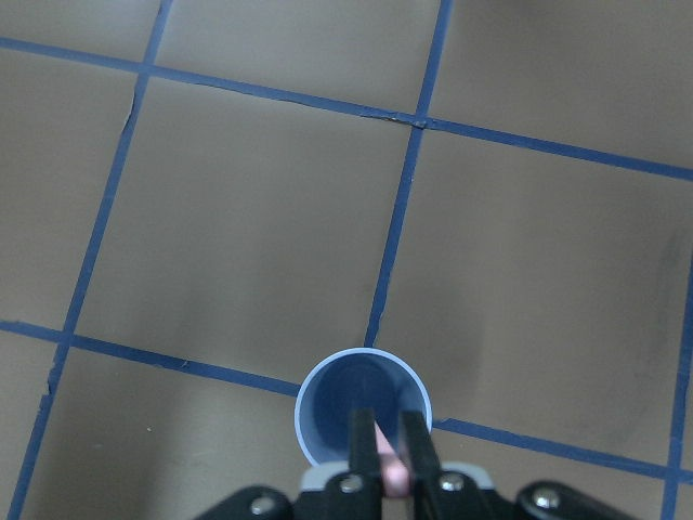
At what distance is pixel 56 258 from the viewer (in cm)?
41.4

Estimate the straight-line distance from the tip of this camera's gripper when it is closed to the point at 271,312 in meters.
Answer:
0.254

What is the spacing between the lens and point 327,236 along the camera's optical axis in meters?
0.410

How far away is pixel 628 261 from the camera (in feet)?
1.315

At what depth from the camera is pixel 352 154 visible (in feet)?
1.380

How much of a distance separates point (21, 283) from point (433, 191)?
347 mm

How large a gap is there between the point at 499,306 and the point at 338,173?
6.64 inches

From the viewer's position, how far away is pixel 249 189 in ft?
1.372

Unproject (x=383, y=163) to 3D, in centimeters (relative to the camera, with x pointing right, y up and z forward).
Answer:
(2.9, 8.1, 41.9)

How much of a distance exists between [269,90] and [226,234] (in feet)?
0.424

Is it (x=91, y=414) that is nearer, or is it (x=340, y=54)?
(x=91, y=414)

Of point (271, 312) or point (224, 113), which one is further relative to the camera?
point (224, 113)

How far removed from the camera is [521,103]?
0.423m

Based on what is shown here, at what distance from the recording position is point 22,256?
1.361ft

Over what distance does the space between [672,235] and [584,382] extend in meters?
0.140

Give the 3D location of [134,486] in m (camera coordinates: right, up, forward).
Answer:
(-0.164, -0.174, 0.385)

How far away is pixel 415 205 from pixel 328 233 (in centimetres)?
7.5

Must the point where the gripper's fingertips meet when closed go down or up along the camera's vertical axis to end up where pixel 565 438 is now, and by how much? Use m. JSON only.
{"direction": "down", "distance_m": 0.078}

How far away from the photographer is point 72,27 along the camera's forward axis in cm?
44.5

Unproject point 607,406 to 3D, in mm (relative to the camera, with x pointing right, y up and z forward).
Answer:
(198, -112, 385)

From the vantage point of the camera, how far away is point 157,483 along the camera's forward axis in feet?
1.262

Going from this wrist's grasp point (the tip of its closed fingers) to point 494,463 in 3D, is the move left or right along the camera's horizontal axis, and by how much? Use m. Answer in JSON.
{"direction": "right", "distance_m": 0.098}

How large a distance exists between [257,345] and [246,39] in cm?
26.3

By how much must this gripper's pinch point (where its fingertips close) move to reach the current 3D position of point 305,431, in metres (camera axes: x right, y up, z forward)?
(-0.037, -0.045, 0.141)

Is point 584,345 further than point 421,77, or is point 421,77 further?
point 421,77
